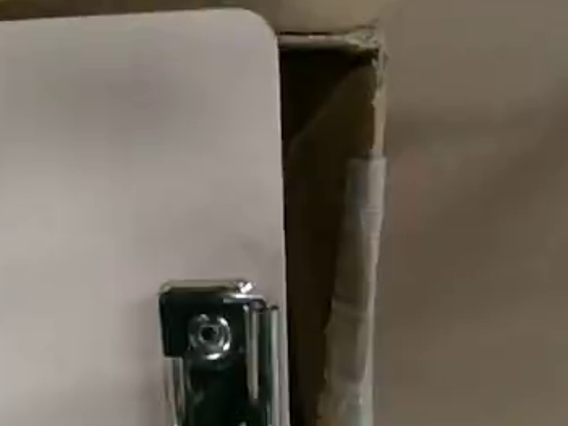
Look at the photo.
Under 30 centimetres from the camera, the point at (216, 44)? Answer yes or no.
yes
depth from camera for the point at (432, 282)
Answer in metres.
0.446 metres
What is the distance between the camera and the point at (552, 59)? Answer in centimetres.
41.3 centimetres
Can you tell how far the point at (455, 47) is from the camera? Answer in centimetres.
39.7 centimetres
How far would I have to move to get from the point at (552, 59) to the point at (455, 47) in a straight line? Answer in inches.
2.7 inches
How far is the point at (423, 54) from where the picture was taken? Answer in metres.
0.394 metres
